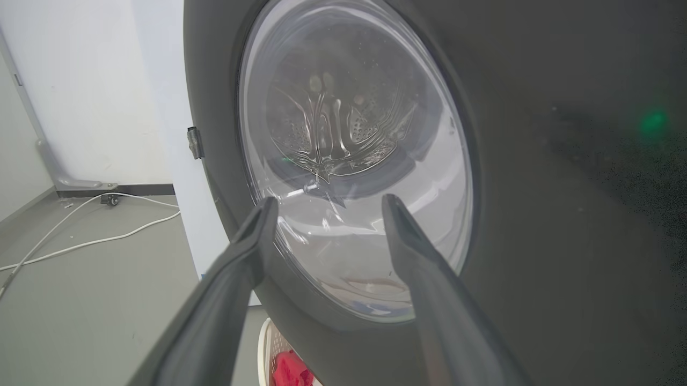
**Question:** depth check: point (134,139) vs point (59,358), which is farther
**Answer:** point (134,139)

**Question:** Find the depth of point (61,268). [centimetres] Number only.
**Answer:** 72.3

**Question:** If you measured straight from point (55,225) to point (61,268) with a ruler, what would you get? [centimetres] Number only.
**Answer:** 25.8

